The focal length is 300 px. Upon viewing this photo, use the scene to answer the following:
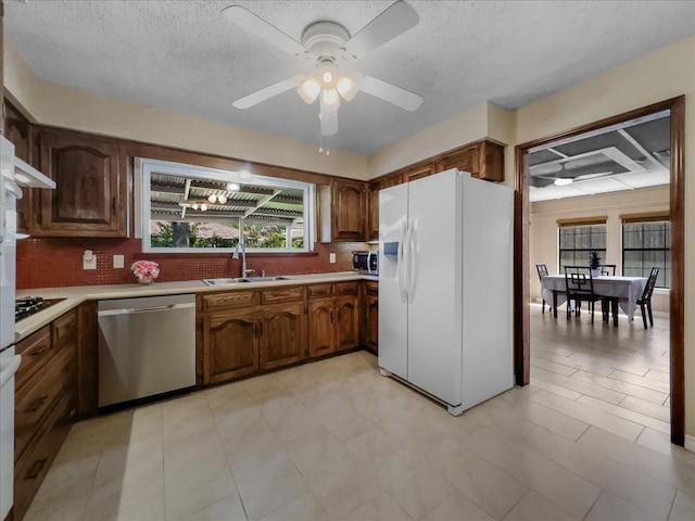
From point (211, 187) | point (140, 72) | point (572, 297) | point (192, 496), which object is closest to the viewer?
point (192, 496)

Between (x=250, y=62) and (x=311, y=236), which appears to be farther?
(x=311, y=236)

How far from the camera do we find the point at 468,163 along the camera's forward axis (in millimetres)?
2740

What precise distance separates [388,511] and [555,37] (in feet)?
8.94

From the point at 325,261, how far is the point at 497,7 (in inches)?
114

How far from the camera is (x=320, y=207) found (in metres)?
3.80

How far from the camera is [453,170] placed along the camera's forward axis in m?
2.15

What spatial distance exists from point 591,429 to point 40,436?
321 cm

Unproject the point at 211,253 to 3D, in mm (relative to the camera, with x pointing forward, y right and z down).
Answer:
(3145, -1429, -74)

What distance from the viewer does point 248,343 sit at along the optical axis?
2748 millimetres

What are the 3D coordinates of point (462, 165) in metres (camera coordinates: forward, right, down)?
(2.81, 1.07, -0.89)

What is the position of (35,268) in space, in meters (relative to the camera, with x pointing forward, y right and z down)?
(2.38, -2.48, 0.06)

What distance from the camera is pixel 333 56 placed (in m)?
1.68

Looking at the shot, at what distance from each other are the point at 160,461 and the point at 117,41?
2.51 meters

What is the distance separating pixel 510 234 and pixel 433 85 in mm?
1390

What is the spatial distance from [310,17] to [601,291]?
5.73m

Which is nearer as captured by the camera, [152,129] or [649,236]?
[152,129]

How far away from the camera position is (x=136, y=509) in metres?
1.39

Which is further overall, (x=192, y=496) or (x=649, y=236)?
(x=649, y=236)

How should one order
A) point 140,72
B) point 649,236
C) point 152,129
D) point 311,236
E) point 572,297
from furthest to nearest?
point 649,236 > point 572,297 > point 311,236 > point 152,129 > point 140,72

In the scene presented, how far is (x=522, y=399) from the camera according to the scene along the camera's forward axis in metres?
2.40

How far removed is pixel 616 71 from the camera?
2.08 m

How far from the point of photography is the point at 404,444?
1.84 meters
